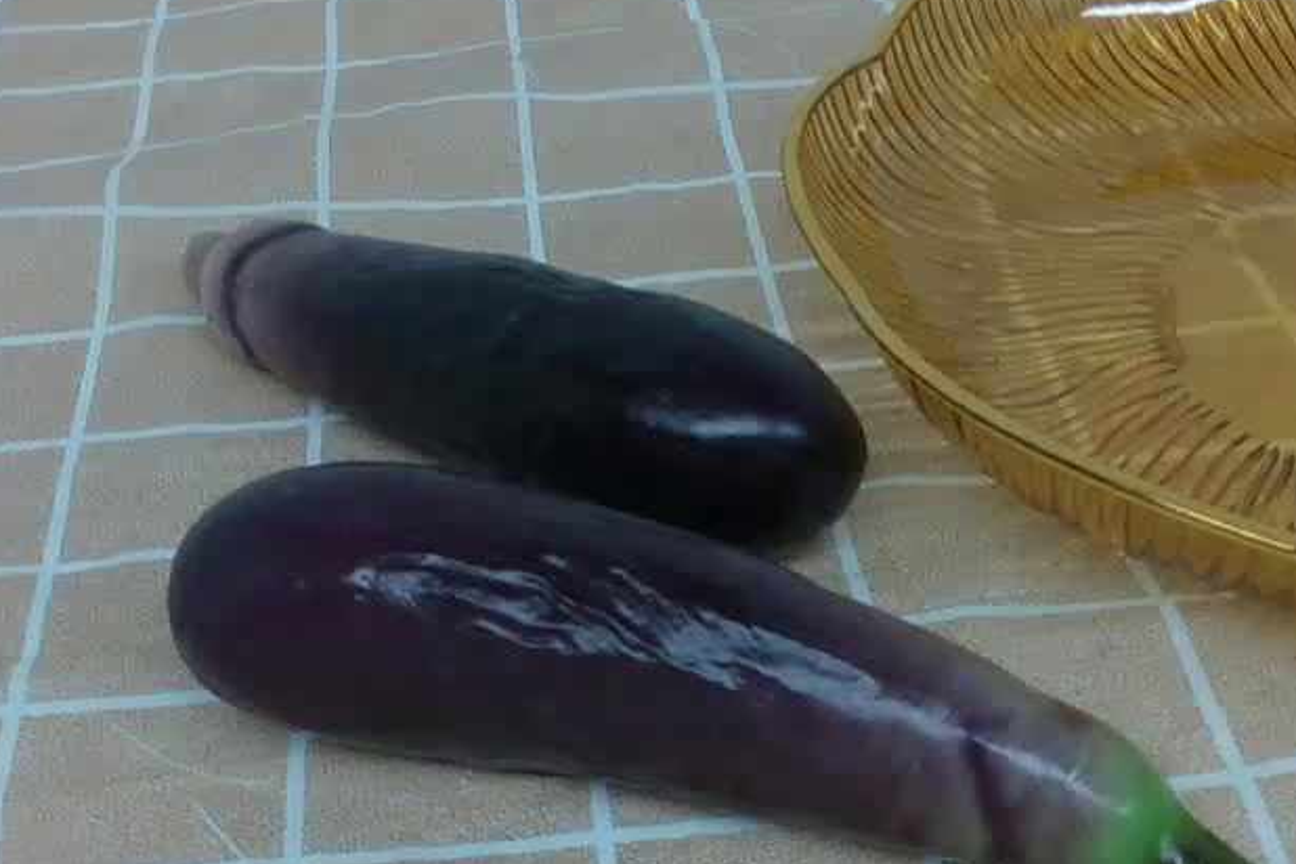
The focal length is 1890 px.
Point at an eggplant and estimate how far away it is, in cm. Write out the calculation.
Position in the image: (433, 613)
Endpoints: (177, 555), (1168, 785)
Size in pixels = √((1168 − 177)² + (785 − 555)²) = 1017 px
Actual size ≈ 15.1 cm
Distance from the camera = focal length × actual size / size in pixels = 1890 × 15.1 / 1017 = 28.1 cm
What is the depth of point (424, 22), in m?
0.507
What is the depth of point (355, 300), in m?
0.352
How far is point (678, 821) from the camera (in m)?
0.294
